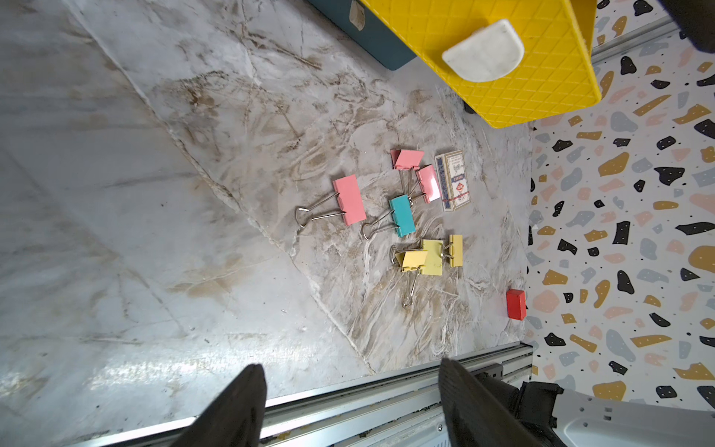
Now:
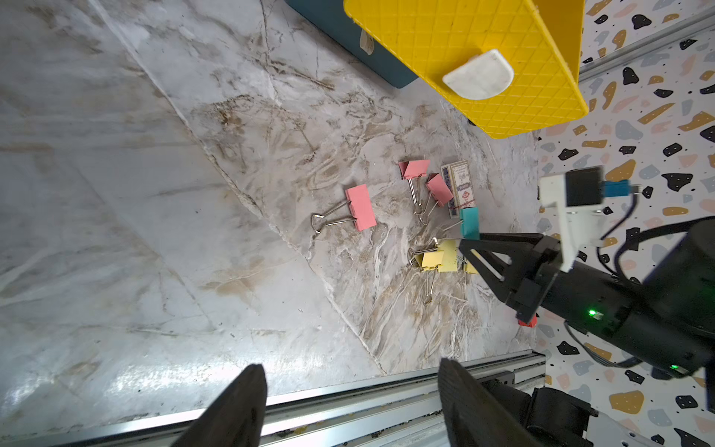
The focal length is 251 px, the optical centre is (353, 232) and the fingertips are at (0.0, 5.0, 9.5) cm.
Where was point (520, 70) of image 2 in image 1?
[531, 47]
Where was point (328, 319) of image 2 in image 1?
[313, 320]
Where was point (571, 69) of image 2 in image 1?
[587, 48]
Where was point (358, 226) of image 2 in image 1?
[347, 220]
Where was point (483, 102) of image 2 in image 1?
[486, 85]
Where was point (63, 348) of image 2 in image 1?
[2, 364]
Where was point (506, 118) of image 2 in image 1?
[509, 105]
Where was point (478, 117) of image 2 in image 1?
[479, 103]
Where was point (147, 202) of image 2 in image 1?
[101, 193]
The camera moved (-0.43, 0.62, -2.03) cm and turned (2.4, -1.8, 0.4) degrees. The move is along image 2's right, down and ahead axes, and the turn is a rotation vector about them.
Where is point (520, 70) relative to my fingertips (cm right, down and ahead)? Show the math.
Match in image 1: (531, 47)
Lens distortion: small
With the camera's turn undone = (531, 47) rotated by (-2.4, 1.8, -0.4) degrees = (536, 58)
Parallax in x = 536 - 520 = 16 px
Pixels from centre = 536 - 353 = 183 px
Depth = (focal length * move right - pixels from centre * move ahead) / parallax = (251 * (-0.43) - 183 * (-2.03)) / 16 = (-107.93 - (-371.49)) / 16 = 263.56 / 16 = 16.5 cm
Right of the camera: about 11.0 cm
Down from the camera: about -10.1 cm
Offset = (right, down, depth) - fingertips = (11.0, -10.1, 16.5) - (0.0, 5.0, 9.5) = (11.0, -15.1, 7.0) cm
Between the fingers? no
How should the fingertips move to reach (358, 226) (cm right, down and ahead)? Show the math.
Match in image 1: (347, 220)
Lens distortion: small
With the camera's turn undone = (347, 220) rotated by (-2.4, 1.8, -0.4) degrees = (355, 231)
Parallax in y = 231 - 226 = 5 px, too small to triangulate
Depth: about 30.6 cm
Right of the camera = (x - centre x) * depth / focal length = (358 - 353) * 30.6 / 251 = 0.6 cm
Down from the camera = (y - centre y) * depth / focal length = (226 - 232) * 30.6 / 251 = -0.7 cm
Offset = (right, down, depth) - fingertips = (0.6, -0.7, 30.6) - (0.0, 5.0, 9.5) = (0.6, -5.7, 21.1) cm
Between the fingers? no
